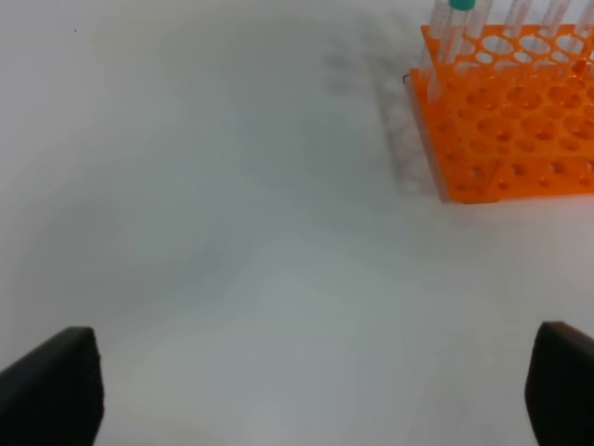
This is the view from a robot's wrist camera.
- If the gripper moves 30 cm in the direction it points, is it still short of the rack at pixel [520, 122], or not?
(A) No
(B) Yes
- B
- Is the tool tip left of the rack at pixel [520, 122]?
(A) No
(B) Yes
- B
